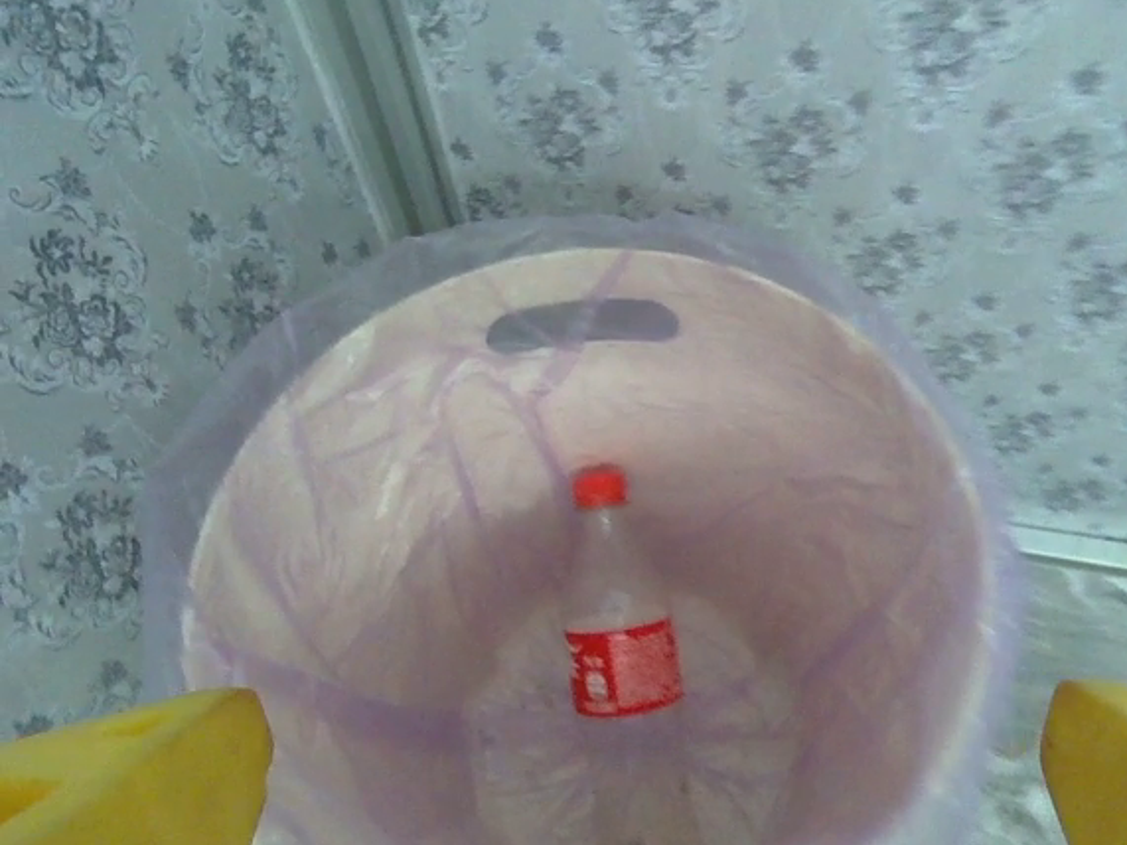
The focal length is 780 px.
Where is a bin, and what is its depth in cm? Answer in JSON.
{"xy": [869, 459], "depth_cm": 31.8}
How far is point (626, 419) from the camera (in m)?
0.399
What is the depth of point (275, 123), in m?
0.325
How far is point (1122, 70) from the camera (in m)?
0.311
